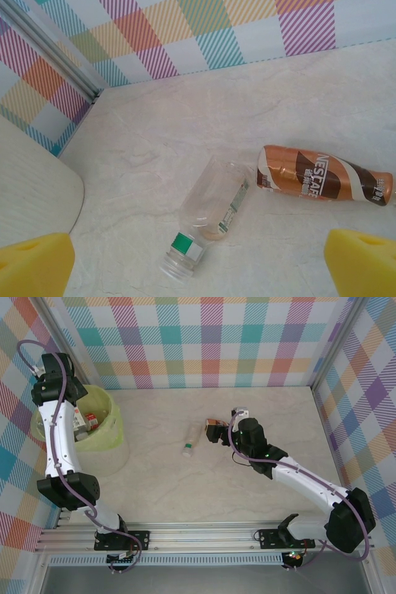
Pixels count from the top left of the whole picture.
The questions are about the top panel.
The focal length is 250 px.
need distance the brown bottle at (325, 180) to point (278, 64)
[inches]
about 11.6 inches
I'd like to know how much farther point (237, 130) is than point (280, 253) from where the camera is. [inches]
about 5.5 inches
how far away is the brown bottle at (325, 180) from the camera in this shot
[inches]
about 10.6 inches
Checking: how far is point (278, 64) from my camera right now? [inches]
about 19.3 inches
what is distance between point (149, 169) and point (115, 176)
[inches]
about 3.3 inches
